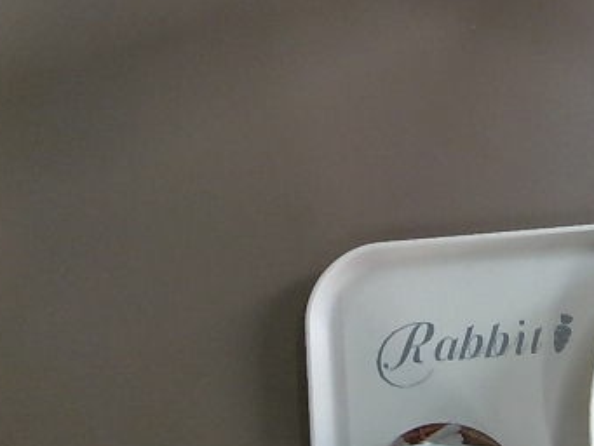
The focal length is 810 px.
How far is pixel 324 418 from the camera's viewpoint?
0.352 m

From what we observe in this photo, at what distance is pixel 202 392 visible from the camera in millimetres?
368

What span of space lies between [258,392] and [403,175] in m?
0.118

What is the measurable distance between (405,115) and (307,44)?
0.201 ft

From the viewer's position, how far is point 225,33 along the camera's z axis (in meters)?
0.405

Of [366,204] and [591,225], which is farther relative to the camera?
[366,204]

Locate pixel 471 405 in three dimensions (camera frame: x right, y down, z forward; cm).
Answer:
(7.5, 7.9, 34.5)

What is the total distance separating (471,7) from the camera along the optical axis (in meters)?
0.386

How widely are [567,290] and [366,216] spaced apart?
0.096 m

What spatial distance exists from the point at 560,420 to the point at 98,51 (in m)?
0.281

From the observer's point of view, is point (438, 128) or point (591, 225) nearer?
point (591, 225)

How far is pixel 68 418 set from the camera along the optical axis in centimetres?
37.6

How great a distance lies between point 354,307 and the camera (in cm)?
36.2

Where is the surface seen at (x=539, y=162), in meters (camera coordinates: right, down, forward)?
(0.112, -0.028, 0.364)

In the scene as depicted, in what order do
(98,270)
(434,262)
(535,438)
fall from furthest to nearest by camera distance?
1. (98,270)
2. (434,262)
3. (535,438)

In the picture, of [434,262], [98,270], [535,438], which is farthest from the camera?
[98,270]

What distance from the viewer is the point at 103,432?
37.2 cm

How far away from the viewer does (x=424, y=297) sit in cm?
35.8

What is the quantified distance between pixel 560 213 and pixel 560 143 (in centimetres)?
3.4

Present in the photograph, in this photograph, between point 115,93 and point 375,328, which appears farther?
point 115,93

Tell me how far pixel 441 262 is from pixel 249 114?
0.385 ft

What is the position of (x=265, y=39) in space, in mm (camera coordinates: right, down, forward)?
(-15, -91, 400)

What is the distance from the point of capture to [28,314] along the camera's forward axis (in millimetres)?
390
